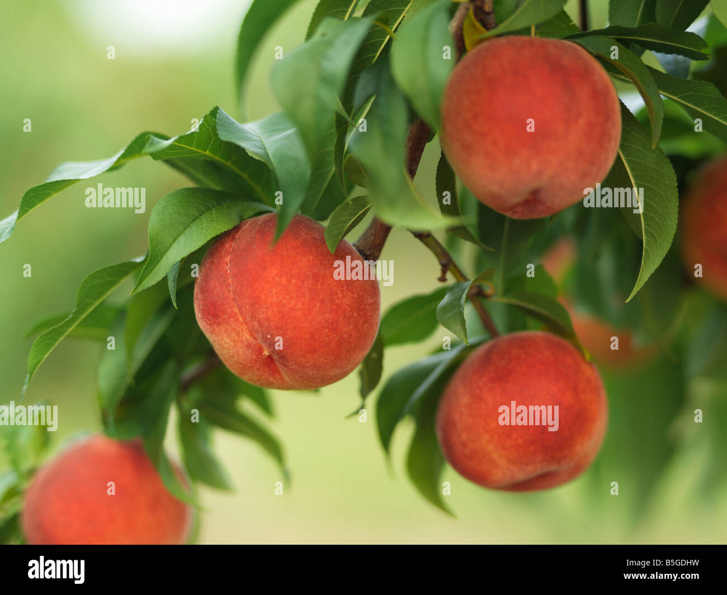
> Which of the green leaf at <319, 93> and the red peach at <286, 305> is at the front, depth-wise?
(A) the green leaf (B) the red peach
(A) the green leaf
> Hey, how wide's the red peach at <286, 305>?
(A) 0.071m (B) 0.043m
(A) 0.071m
